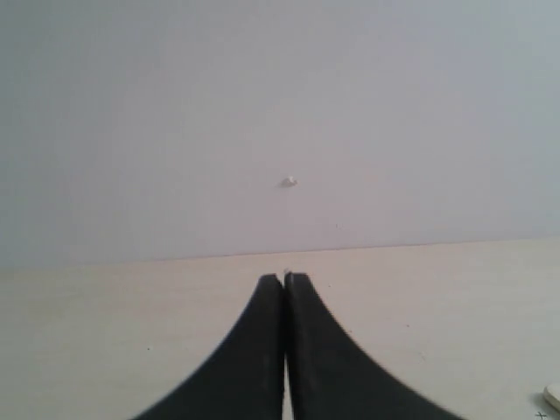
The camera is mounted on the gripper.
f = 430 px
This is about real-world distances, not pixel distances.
| dist the spot at pixel (514,143) to the spot at pixel (248,185) | 45.6 cm. |
| dist the spot at pixel (150,24) to the spot at pixel (384,187) | 43.5 cm. |
| dist the spot at pixel (199,231) to the spot at pixel (387,135) | 33.9 cm. |
